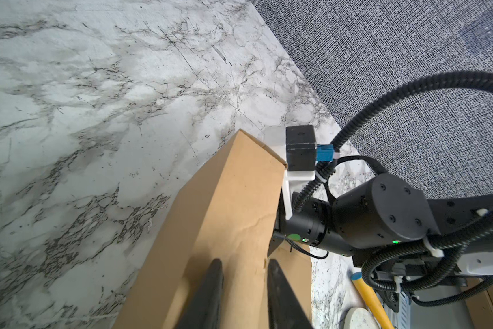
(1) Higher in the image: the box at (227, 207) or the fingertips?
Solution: the box at (227, 207)
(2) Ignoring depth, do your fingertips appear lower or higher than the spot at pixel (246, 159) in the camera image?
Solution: lower
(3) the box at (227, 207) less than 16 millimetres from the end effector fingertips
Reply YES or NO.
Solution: NO
